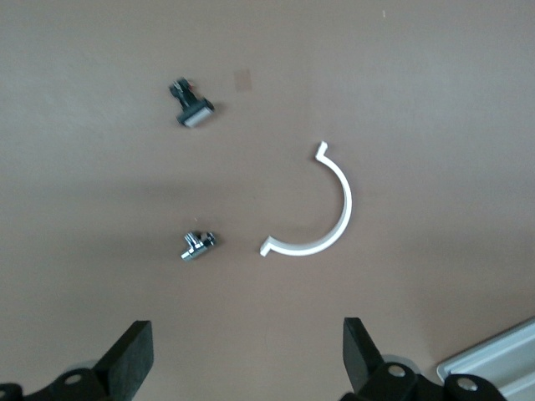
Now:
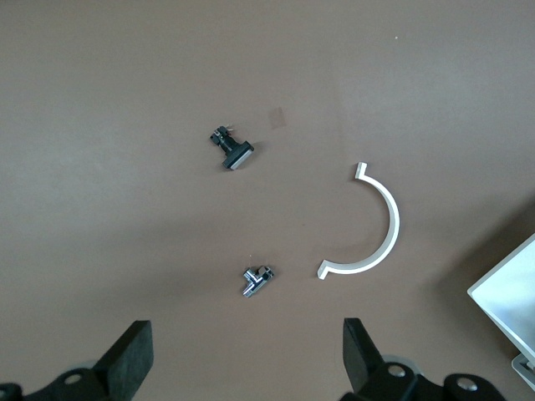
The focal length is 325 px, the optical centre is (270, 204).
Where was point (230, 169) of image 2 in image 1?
[185, 125]
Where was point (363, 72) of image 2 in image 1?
[342, 45]
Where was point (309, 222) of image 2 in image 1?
[260, 195]
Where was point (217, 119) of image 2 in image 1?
[179, 70]
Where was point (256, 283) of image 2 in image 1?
[196, 248]
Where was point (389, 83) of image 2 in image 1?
[368, 62]
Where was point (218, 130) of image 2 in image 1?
[178, 82]
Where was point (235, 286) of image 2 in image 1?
[174, 247]
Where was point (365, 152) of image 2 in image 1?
[330, 132]
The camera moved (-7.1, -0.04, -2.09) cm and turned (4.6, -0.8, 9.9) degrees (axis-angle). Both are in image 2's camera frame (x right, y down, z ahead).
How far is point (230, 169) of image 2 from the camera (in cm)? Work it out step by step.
Match in image 1: (185, 125)
Lens distortion: small
With the camera's turn undone = (185, 125) rotated by (-4.6, 0.8, -9.9) degrees = (181, 167)
Disparity in x = 181 − 230 = -49 px
Pixels from centre = 181 − 270 = -89 px
Depth = (focal length × move right − pixels from centre × move ahead) ÷ disparity = (325 × (-7.1) − (-89) × (-2.09)) ÷ (-49) = (-2307.5 − 186.01) ÷ (-49) = -2493.51 ÷ (-49) = 50.9 cm
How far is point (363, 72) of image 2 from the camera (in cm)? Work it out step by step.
Match in image 1: (342, 45)
Lens distortion: small
With the camera's turn undone = (342, 45) rotated by (-4.6, 0.8, -9.9) degrees = (319, 66)
Disparity in x = 319 − 363 = -44 px
Pixels from centre = 319 − 270 = 49 px
Depth = (focal length × move right − pixels from centre × move ahead) ÷ disparity = (325 × (-7.1) − 49 × (-2.09)) ÷ (-44) = (-2307.5 − (-102.41)) ÷ (-44) = -2205.09 ÷ (-44) = 50.1 cm
